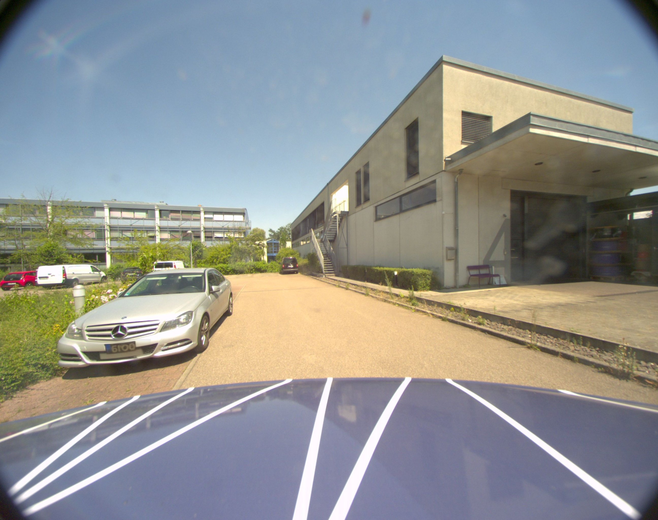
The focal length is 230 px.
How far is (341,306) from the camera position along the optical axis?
8.34 m

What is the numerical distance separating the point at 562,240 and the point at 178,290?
55.4 ft

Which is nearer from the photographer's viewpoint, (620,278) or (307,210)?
(620,278)

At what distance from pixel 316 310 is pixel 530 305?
6395mm

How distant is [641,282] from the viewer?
995 centimetres

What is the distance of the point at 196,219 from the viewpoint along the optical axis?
3601 centimetres

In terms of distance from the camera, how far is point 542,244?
11287 millimetres

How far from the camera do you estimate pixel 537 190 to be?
34.7 ft

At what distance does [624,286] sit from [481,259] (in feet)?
20.2

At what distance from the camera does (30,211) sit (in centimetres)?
2526

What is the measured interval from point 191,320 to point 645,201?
57.2ft

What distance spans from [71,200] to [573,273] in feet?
151

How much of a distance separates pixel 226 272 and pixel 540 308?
27.0 m

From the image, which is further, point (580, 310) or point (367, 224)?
point (367, 224)

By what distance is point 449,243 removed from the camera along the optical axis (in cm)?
922

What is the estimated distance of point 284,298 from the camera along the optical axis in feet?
33.9

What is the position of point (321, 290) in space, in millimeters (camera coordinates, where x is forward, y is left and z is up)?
(12595, 494, -1534)

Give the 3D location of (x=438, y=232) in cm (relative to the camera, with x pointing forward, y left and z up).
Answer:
(945, -441, 124)

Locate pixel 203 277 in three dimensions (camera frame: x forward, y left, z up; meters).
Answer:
(5.40, 2.95, -0.35)

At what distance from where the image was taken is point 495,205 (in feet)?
32.3

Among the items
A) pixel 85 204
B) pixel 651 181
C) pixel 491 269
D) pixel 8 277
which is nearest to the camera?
pixel 491 269

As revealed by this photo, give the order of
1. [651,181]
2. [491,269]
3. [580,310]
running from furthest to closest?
[651,181], [491,269], [580,310]

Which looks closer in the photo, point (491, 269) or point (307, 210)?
point (491, 269)
